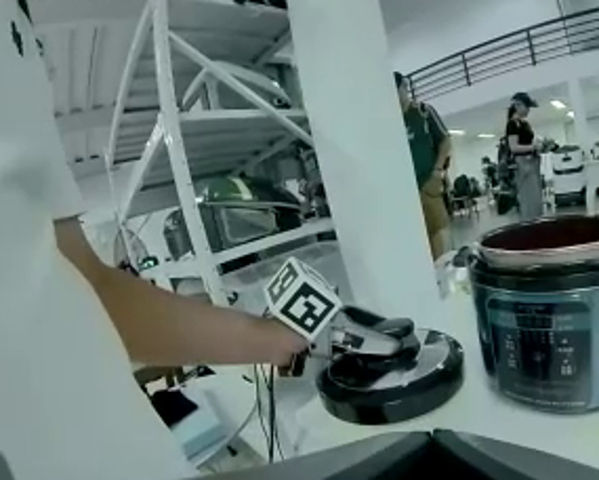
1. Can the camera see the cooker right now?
yes
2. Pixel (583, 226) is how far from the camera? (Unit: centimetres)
31.6
